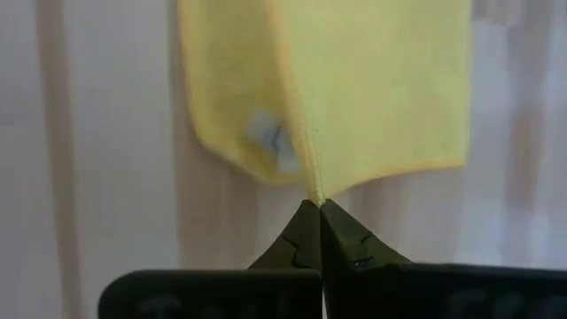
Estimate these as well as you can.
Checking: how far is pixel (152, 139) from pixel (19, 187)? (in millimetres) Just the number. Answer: 48
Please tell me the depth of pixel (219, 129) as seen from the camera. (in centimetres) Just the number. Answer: 12.9
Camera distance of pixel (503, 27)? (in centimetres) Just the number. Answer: 18.8
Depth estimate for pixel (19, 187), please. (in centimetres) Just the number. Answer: 10.5
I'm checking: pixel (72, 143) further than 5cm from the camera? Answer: yes
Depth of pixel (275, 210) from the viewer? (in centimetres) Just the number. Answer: 14.3
